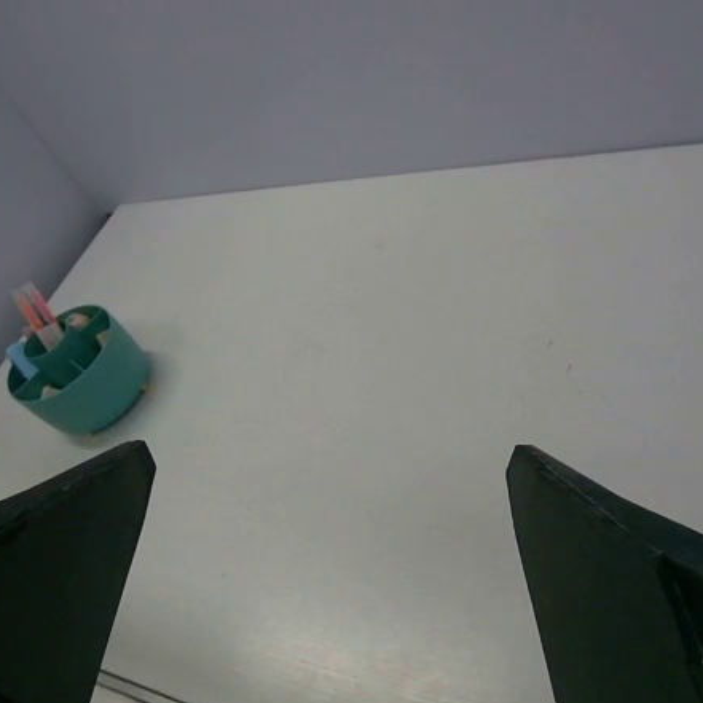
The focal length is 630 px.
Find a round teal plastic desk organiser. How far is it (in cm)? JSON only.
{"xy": [98, 367], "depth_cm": 70.7}
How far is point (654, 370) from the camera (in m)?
0.55
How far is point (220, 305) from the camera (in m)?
0.84
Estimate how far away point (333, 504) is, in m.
0.59
